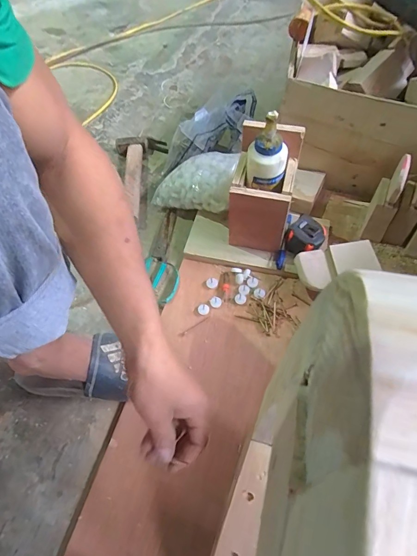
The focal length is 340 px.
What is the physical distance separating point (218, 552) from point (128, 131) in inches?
36.05

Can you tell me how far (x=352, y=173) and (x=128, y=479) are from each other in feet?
2.232

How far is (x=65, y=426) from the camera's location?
1.722 feet

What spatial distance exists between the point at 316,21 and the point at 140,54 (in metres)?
0.637

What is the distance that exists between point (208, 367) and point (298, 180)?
424mm

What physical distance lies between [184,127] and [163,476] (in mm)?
623

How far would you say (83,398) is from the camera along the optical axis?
0.545 meters

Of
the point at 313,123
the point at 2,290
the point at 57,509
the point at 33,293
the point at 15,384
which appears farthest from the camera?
the point at 313,123

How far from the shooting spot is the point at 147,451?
0.367 m

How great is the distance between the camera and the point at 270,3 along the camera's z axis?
1295mm

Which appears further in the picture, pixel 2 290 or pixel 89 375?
pixel 89 375

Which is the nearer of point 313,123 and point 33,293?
point 33,293

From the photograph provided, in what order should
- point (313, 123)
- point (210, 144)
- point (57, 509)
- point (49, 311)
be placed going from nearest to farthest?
point (49, 311)
point (57, 509)
point (313, 123)
point (210, 144)

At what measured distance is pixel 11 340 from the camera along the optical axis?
31.7cm

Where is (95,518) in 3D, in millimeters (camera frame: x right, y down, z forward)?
(-150, 320, 441)

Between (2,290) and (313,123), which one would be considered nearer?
(2,290)

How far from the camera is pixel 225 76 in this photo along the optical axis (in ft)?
3.339

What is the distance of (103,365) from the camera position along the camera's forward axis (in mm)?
500

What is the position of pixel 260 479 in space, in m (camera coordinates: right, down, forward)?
(0.046, 0.178, 0.292)

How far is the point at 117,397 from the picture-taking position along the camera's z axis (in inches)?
20.42

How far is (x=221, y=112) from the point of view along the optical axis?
710 millimetres

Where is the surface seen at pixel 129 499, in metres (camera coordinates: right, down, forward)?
(-0.107, 0.301, 0.451)

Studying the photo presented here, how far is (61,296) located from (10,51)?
0.651ft
